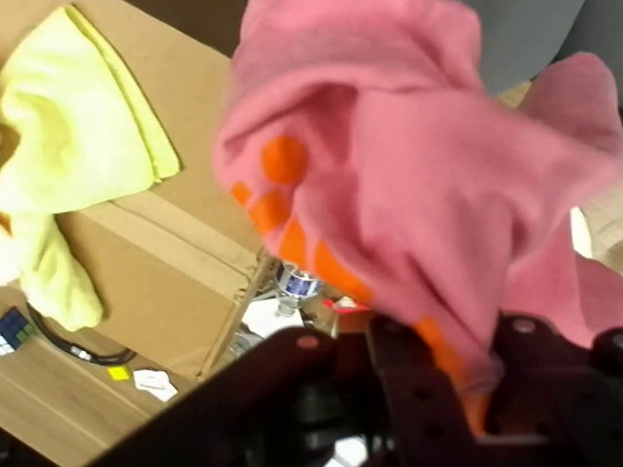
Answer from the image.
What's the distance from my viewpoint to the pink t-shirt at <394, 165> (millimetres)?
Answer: 130 millimetres
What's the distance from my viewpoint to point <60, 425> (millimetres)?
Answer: 1285 millimetres
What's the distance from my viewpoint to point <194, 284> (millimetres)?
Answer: 595 millimetres
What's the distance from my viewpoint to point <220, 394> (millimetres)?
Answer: 104 millimetres
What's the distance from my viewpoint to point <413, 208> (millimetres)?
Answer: 129 millimetres
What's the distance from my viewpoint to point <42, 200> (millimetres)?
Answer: 535 millimetres
